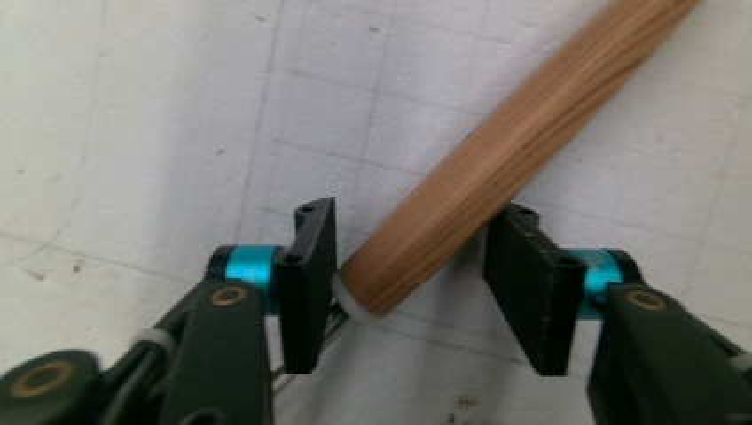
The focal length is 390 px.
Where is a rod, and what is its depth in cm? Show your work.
Position in the image: (497, 160)
Endpoints: (489, 113), (542, 165)
Apparent span = √((542 - 489)² + (165 - 113)²) = 74 px
Physical span ≈ 1.7 cm
Depth = focal length · physical span / apparent span = 390 · 1.7 / 74 = 9.0 cm
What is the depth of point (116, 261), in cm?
11.0
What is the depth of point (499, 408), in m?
0.11
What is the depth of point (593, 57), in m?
0.08
